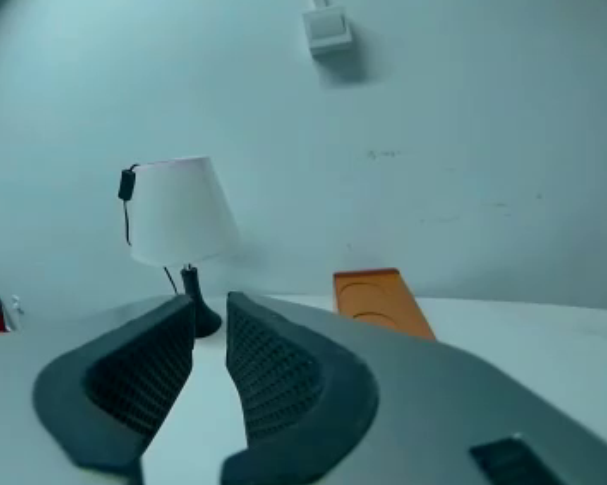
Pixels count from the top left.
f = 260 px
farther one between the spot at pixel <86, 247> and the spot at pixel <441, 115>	spot at pixel <86, 247>
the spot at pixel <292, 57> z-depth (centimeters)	46
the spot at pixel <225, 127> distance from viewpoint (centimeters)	53
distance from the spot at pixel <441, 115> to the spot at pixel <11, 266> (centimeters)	193
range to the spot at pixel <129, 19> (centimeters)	42
